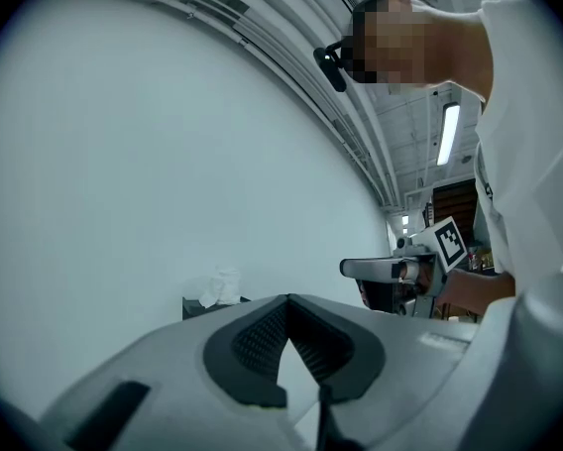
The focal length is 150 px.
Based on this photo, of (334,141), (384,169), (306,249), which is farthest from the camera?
(384,169)

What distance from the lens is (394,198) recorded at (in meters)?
3.033

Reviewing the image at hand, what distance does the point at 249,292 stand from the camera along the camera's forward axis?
50.1 centimetres

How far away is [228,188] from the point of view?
508 millimetres

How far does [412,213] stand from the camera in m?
3.878

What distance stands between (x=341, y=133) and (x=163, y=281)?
2070 millimetres

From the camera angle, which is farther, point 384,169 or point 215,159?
point 384,169

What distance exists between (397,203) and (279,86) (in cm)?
379.9

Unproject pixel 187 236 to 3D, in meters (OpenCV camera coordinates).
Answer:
(-0.267, 0.031, 0.385)

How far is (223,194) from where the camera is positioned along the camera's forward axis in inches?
19.33

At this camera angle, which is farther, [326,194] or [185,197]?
[326,194]

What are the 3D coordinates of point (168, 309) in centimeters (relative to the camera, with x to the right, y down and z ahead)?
(-29.6, 22.3, 30.8)

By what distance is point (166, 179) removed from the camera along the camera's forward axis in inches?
14.00

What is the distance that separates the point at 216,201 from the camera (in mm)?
468

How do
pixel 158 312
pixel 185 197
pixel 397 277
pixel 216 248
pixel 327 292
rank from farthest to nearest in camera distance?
pixel 327 292 → pixel 216 248 → pixel 185 197 → pixel 158 312 → pixel 397 277

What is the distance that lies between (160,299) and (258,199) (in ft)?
1.571

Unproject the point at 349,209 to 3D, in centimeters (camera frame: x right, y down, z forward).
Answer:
(69.9, -16.4, 145.9)

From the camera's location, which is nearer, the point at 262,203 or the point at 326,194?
the point at 262,203

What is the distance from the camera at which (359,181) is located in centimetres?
206.8

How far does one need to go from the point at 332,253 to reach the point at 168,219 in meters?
0.973

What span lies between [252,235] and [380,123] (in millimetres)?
2311

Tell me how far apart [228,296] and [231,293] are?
0.035 ft

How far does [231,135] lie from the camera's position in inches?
21.60
